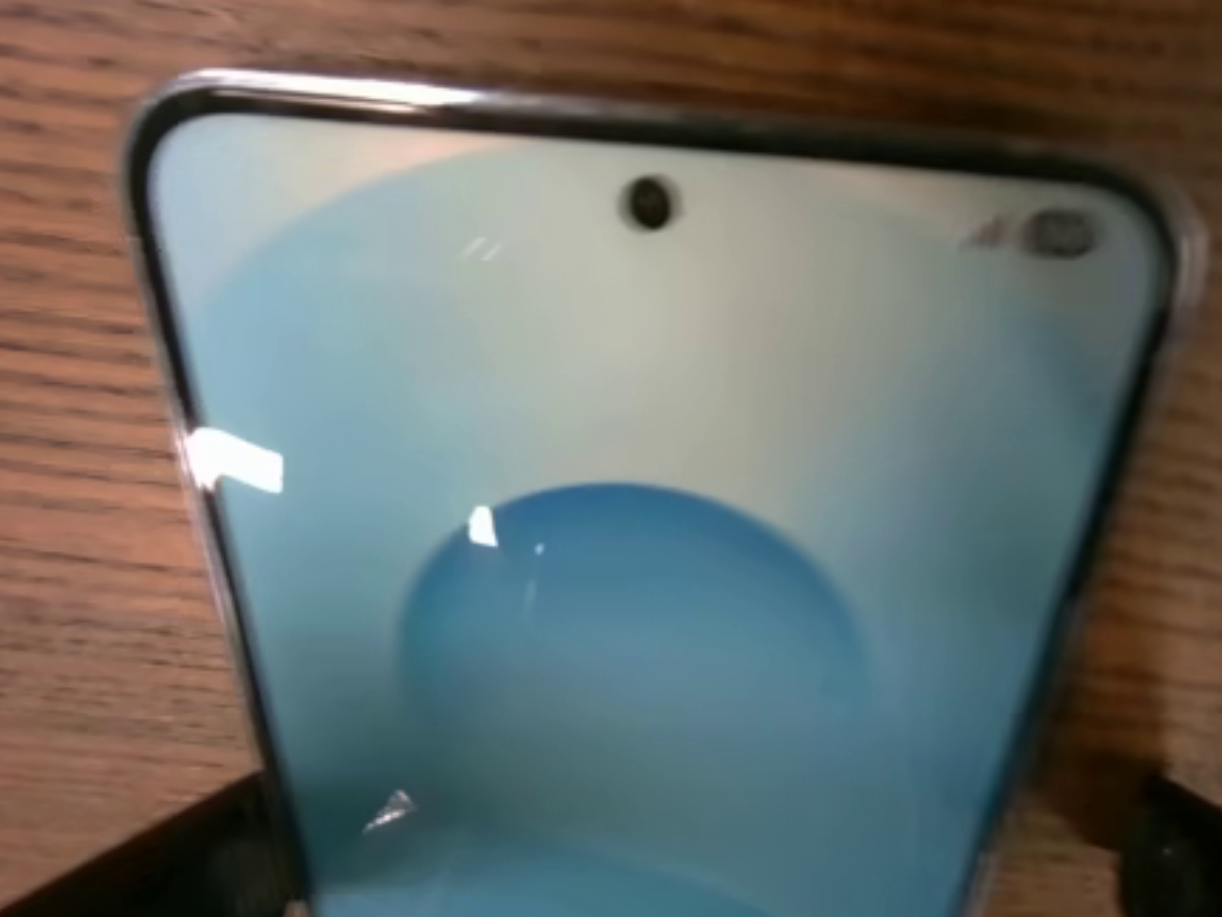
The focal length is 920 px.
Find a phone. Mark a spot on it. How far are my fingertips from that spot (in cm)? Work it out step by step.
Where the fingertips would meet: pixel (713, 826), depth: about 9.5 cm
Phone: pixel (660, 386), depth: about 7.2 cm
Ahead = object depth - fingertip depth = 7.2 - 9.5 = -2.3 cm
Right of the fingertips: about -0.4 cm
Down from the fingertips: about -4.3 cm
Distance = sqrt(ahead^2 + right^2 + down^2) = sqrt((-2.3)^2 + (-0.4)^2 + (-4.3)^2) = 4.9 cm
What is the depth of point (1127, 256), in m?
0.068
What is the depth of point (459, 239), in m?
0.068
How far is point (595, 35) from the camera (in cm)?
6.2
